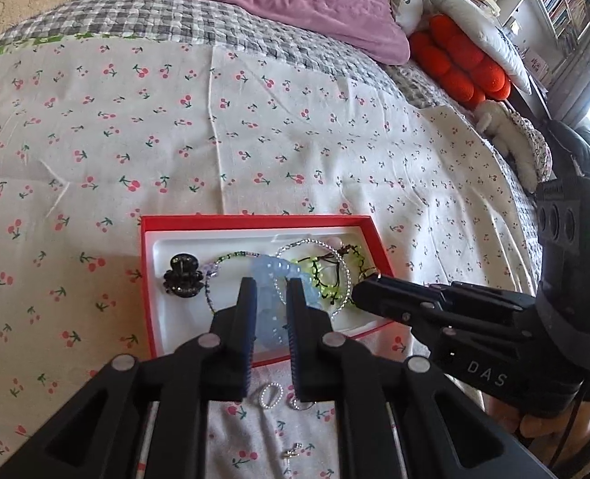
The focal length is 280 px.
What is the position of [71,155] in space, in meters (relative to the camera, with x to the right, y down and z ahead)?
(-0.185, -0.067, 0.170)

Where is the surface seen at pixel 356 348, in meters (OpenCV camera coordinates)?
(0.019, 0.032, 0.077)

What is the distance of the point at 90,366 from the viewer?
0.404 ft

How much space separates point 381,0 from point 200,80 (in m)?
0.614

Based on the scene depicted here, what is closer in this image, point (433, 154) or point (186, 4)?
point (186, 4)

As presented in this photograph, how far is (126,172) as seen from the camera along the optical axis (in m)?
0.197

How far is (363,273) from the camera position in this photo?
0.721 feet

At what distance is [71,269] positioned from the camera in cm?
14.1

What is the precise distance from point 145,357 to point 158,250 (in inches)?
2.91

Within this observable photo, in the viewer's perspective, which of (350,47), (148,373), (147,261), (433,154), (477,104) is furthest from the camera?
(477,104)

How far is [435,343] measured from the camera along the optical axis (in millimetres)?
112

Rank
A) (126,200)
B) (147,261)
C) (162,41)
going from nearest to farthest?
(147,261) < (126,200) < (162,41)

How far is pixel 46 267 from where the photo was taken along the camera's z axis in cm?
13.2

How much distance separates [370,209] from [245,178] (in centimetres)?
15.2

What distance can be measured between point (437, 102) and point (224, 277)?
66.3 centimetres

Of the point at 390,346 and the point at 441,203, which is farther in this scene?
the point at 441,203

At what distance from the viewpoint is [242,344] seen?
80 millimetres

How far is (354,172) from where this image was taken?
0.326 metres

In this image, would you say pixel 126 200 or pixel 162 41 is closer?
pixel 126 200

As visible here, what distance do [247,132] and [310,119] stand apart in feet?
0.357

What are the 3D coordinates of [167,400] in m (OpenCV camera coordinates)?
(-0.029, 0.039, 0.054)

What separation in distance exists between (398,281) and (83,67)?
1.167 feet

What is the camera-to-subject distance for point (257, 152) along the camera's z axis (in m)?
0.268
